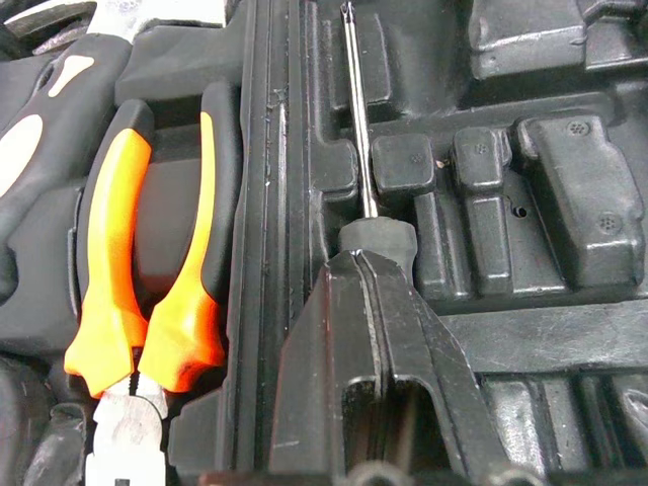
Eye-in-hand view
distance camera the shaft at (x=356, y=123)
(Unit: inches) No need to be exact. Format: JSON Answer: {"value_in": 5}
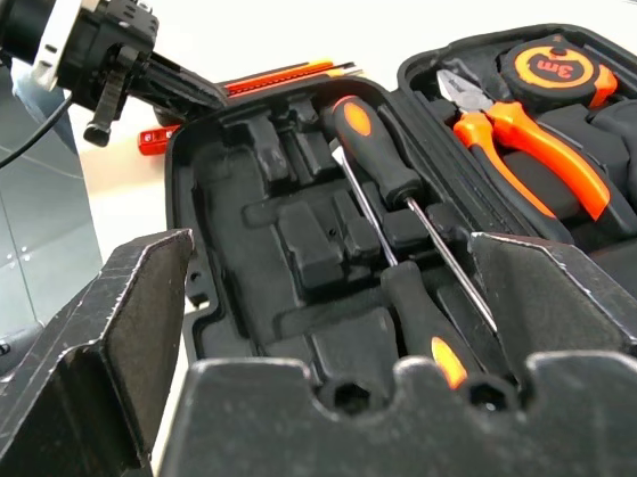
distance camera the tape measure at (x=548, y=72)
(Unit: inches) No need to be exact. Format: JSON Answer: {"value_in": 11}
